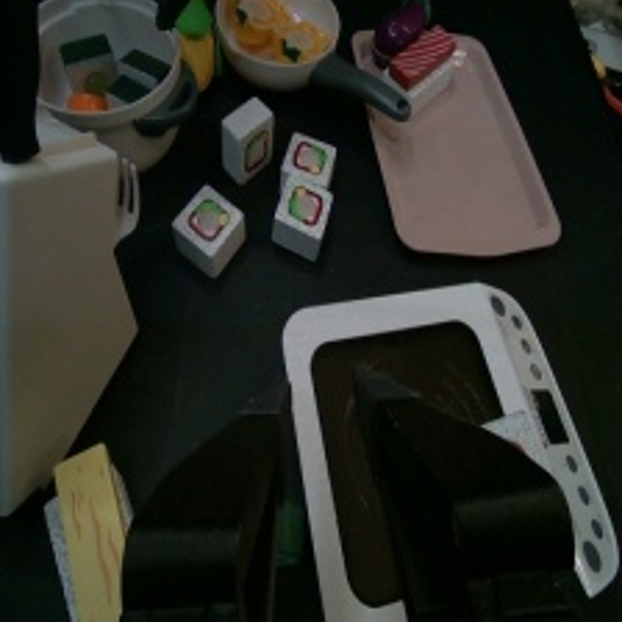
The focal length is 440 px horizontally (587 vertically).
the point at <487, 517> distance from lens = 0.071 meters
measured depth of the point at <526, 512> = 0.071 meters
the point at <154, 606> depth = 0.069 meters
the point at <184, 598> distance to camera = 0.069 meters
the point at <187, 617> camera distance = 0.069 meters
